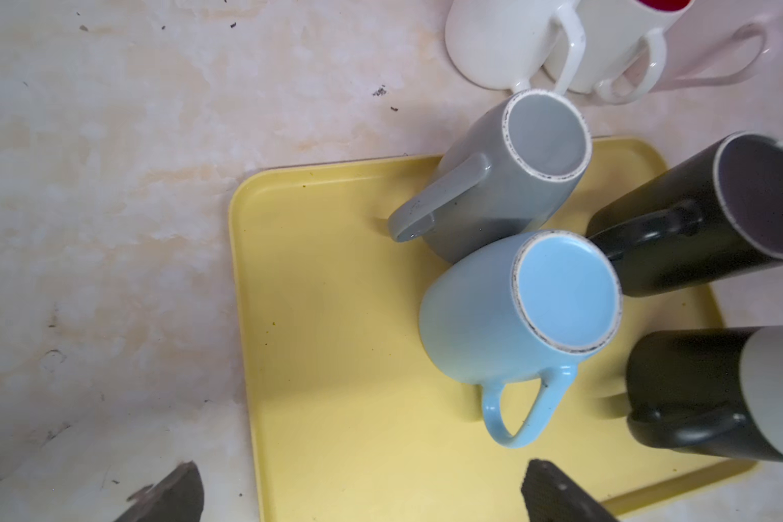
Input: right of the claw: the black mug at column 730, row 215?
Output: Yep
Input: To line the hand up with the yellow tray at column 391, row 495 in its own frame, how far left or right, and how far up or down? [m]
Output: 0.021 metres to the right; 0.126 metres down
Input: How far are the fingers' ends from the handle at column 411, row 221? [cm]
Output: About 15.5 centimetres
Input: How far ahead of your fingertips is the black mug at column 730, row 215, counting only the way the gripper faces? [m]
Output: About 0.130 metres
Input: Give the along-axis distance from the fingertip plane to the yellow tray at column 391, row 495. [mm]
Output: About 83 millimetres
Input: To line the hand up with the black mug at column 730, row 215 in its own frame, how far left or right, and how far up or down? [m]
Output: 0.212 metres to the right; 0.037 metres up
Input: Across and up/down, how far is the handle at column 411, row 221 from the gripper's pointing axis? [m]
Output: 0.033 metres to the right; 0.028 metres up
